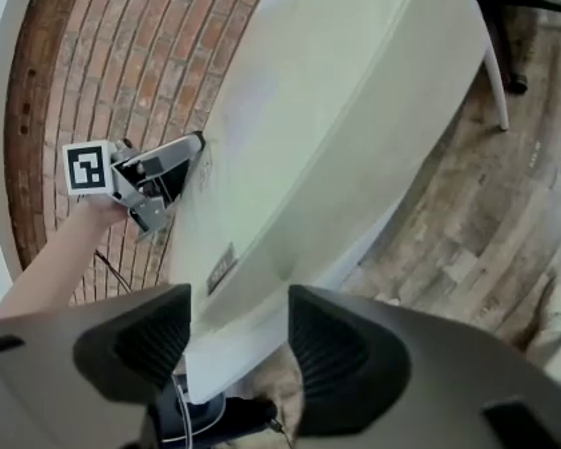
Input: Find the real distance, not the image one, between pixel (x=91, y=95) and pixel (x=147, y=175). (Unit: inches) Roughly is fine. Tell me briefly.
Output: Roughly 20 in.
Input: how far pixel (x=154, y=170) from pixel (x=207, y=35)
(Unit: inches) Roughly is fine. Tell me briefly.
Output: Around 20 in, point to point.
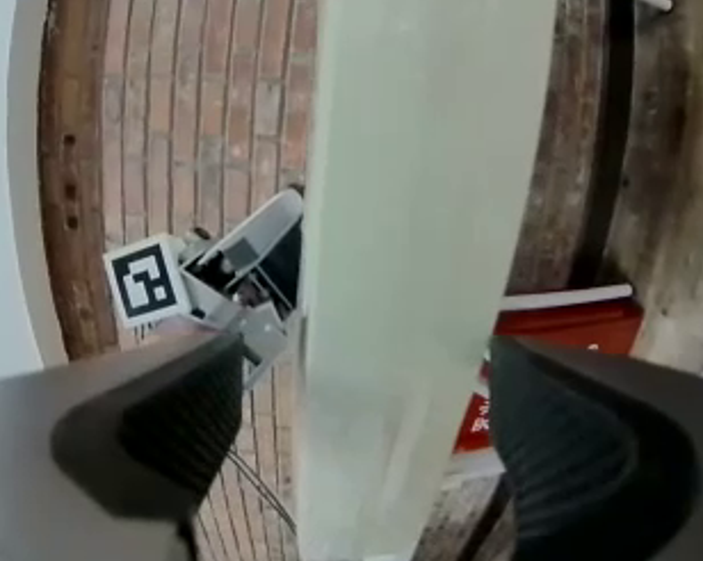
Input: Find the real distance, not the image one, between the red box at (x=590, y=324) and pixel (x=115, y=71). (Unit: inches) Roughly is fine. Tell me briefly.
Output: Roughly 51 in.
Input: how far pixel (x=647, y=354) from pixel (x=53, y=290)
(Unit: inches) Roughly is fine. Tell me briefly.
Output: Around 64 in, point to point.
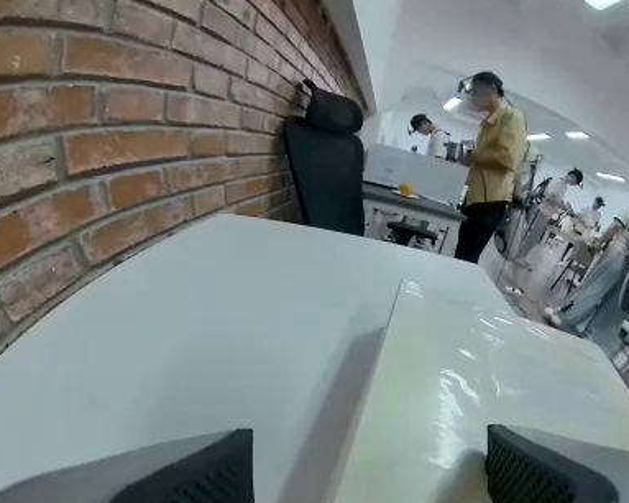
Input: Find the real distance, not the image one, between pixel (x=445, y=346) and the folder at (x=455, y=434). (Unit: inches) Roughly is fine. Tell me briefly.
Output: Roughly 2 in.
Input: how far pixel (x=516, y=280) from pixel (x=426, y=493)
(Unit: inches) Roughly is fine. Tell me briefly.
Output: Around 132 in, point to point.
